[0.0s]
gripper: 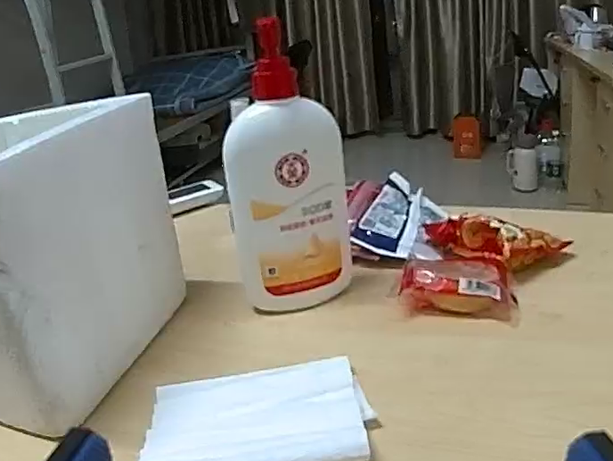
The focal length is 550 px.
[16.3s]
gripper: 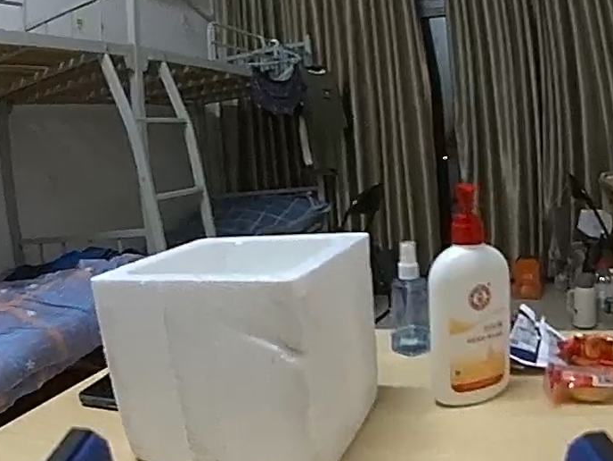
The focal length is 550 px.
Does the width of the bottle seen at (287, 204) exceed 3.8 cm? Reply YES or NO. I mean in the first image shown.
YES
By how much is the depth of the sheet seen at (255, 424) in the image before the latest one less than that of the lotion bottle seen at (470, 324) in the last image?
18.5 cm
